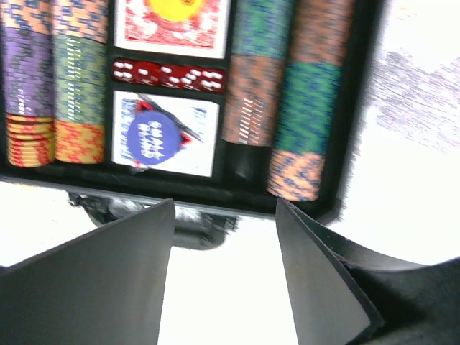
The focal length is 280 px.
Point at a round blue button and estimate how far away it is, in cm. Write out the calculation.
Position in the image: (154, 134)
Edges: (133, 120), (170, 157)
Span in the image = √((170 - 133)² + (157 - 120)²) = 52 px
True span ≈ 4.4 cm
Distance from the camera = focal length × true span / span in the image = 280 × 4.4 / 52 = 23.7 cm
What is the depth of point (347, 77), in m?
0.214
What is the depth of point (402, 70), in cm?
24.6
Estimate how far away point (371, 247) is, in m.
0.285
